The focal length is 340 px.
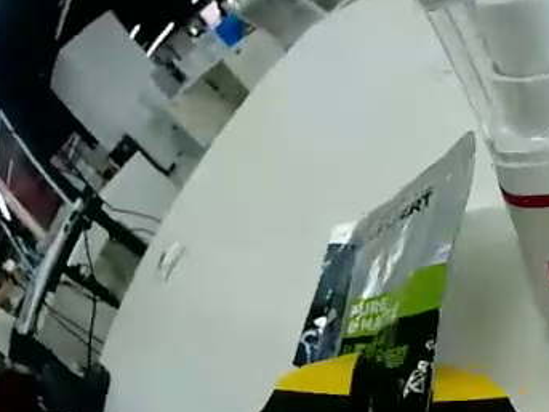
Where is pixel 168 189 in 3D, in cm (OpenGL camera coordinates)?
(-63.6, 9.1, -194.5)

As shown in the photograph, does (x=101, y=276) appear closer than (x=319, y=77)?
No

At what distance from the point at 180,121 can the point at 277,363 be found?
11.508ft

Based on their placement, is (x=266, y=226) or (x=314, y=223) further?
(x=266, y=226)

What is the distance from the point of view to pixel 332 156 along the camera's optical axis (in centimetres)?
28.8

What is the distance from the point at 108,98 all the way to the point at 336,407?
4.435m

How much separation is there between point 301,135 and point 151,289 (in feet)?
0.857

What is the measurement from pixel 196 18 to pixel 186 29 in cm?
23.0

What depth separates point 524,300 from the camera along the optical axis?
10.6 centimetres

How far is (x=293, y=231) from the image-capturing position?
0.256 m

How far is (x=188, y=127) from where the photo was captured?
3.425 m

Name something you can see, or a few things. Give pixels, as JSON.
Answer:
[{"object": "flat green-and-black sachet", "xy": [397, 334]}]

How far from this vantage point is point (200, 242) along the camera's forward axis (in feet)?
1.219

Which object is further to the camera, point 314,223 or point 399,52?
point 399,52

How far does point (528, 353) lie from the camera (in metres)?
0.092

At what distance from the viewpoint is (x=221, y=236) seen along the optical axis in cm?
34.1

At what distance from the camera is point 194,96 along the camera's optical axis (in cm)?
335.6

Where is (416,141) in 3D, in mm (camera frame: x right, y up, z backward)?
(99, 46, -220)
